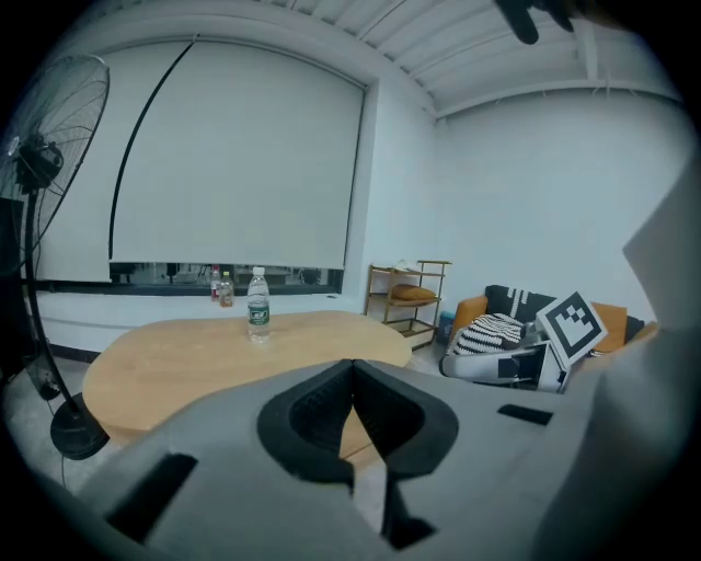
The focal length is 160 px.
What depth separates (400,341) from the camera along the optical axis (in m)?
0.591

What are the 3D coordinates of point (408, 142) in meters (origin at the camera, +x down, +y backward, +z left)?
(-1.397, -1.350, -0.565)

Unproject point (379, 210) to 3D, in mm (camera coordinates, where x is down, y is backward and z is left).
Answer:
(-570, -1287, -223)

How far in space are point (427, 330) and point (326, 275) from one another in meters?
1.102

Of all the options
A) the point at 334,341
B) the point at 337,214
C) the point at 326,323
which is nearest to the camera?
the point at 334,341

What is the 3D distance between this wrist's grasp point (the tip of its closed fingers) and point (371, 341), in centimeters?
50.1

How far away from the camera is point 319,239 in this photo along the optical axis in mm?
1275

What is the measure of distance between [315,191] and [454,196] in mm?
1545

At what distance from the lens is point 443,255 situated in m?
1.775

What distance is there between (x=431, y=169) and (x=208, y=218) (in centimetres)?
217.1

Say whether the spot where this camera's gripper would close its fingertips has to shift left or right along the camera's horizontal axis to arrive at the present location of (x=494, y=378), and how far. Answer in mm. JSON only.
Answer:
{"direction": "right", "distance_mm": 138}

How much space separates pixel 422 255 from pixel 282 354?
1666 millimetres

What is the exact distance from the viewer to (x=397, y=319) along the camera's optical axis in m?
1.616

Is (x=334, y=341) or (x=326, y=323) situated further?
(x=326, y=323)

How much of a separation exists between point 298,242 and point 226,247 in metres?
0.501

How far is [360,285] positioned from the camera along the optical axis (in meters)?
1.317

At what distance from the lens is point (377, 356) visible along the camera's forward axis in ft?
1.574

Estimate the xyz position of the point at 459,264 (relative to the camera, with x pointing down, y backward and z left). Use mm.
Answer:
(-174, -1627, -1173)

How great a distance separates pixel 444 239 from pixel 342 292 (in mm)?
1323

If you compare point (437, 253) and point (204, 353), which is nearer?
point (204, 353)

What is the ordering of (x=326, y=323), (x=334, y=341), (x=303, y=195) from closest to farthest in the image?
(x=334, y=341), (x=326, y=323), (x=303, y=195)

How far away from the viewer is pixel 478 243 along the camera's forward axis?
1461mm

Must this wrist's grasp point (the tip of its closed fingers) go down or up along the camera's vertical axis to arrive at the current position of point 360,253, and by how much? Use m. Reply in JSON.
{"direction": "up", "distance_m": 0.265}

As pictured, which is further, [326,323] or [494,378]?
[326,323]

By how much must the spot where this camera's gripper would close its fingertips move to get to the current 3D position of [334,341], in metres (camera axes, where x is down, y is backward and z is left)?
(0.158, -0.442, 0.069)

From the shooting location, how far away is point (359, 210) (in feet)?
4.253

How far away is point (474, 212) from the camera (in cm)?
146.2
